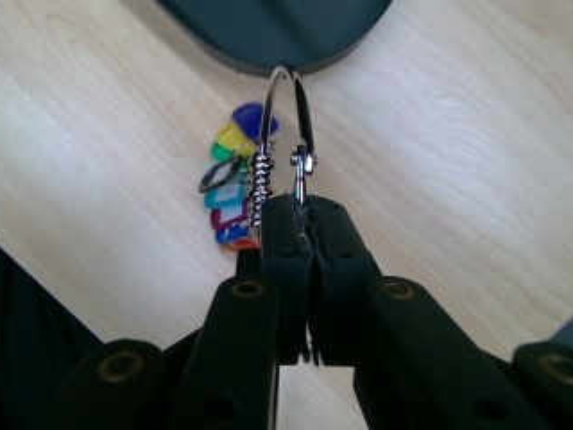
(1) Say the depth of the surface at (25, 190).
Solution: about 25.9 cm
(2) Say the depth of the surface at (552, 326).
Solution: about 29.0 cm
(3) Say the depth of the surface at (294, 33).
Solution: about 25.5 cm
